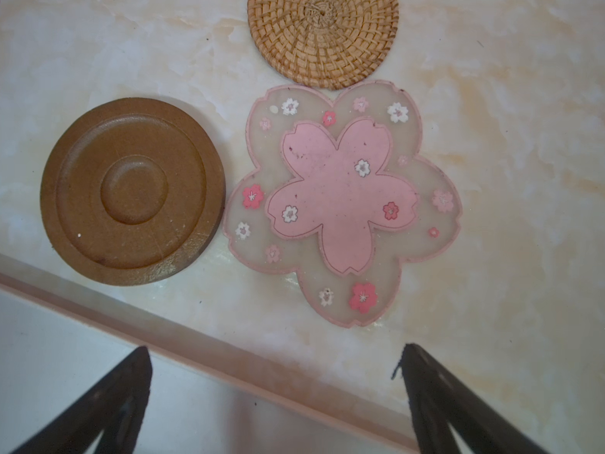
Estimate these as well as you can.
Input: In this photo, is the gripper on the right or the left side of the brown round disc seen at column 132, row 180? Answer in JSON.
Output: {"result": "right"}
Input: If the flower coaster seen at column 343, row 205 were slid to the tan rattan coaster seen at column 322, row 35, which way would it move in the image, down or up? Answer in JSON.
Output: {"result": "up"}
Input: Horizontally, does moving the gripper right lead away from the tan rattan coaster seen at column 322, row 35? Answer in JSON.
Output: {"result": false}
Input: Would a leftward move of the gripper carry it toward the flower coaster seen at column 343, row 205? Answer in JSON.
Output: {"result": false}
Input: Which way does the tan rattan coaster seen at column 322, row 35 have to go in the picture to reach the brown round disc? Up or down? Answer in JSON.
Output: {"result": "down"}
